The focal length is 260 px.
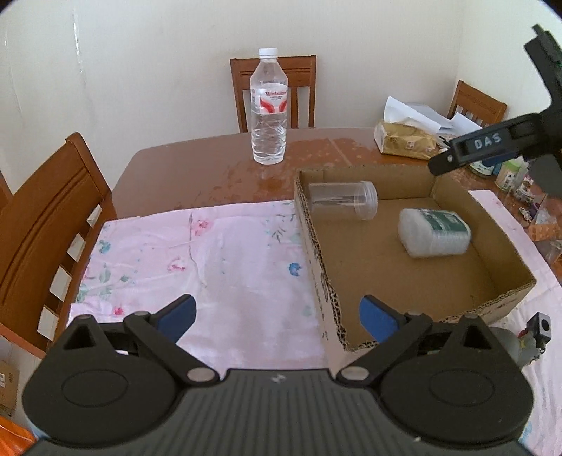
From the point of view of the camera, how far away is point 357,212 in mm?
331

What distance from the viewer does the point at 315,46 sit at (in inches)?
37.49

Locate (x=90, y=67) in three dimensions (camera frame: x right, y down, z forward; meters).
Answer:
(-0.870, -0.779, 0.781)

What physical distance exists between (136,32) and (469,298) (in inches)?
53.92

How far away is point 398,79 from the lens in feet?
3.60

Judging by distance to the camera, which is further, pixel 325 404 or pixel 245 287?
pixel 245 287

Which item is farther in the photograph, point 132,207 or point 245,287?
point 132,207

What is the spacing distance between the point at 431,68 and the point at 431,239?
1390 millimetres

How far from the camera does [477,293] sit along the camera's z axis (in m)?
0.25

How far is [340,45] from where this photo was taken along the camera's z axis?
0.95 meters

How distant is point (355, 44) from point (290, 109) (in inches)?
18.77

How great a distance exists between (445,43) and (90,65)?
1818 millimetres

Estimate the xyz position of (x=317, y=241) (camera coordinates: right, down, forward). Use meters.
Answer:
(0.036, 0.006, 0.241)

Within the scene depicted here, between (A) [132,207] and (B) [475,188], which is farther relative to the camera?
(B) [475,188]

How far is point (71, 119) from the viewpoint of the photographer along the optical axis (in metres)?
0.92

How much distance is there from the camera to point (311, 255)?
0.25m

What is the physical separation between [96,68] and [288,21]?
0.90m

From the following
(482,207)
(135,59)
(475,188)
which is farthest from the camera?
(135,59)

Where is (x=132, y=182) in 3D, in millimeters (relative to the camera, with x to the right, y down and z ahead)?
(-294, -108, 460)

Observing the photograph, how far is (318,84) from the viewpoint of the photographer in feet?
3.57

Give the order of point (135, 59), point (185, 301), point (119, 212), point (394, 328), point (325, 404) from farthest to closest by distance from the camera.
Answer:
point (135, 59), point (119, 212), point (185, 301), point (394, 328), point (325, 404)

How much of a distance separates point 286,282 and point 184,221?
0.18 metres

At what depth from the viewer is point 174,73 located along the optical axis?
3.051 feet
